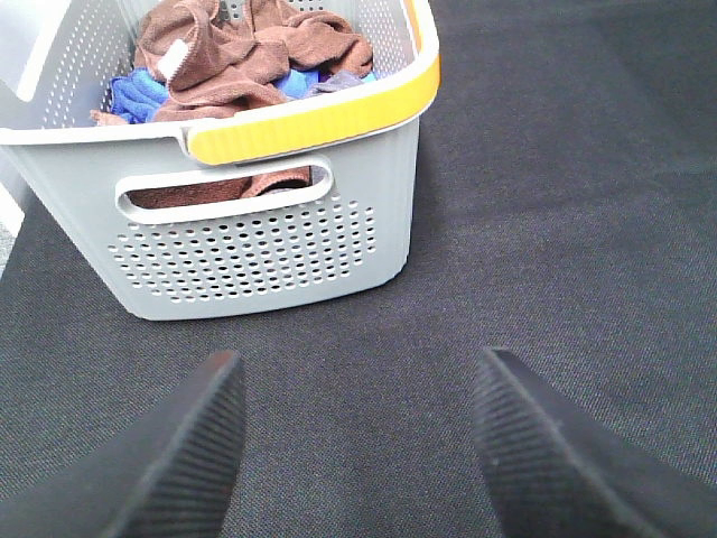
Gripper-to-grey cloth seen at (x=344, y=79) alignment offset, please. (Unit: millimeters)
5 mm to the left and 33 mm up to line up with the grey cloth seen at (x=344, y=79).

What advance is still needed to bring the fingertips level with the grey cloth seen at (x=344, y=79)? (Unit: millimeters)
Something like 437 mm.

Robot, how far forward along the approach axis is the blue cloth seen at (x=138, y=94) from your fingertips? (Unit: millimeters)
Close to 397 mm.

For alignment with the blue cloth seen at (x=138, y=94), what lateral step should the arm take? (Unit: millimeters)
Maybe 182 mm to the left.

